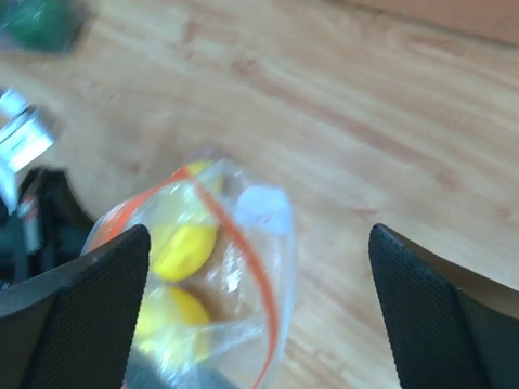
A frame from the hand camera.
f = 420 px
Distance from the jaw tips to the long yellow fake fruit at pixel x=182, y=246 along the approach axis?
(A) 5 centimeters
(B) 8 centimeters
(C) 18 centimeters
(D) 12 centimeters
(D) 12 centimeters

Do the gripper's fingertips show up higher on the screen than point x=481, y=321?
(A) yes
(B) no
(A) yes

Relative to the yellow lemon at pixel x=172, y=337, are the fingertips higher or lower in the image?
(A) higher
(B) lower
(A) higher

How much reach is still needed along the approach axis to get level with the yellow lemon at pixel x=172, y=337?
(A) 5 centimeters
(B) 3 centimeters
(A) 5 centimeters

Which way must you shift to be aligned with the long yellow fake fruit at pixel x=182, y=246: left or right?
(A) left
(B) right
(A) left

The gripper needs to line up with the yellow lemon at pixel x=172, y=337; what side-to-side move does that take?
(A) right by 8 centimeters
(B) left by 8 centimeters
(B) left by 8 centimeters

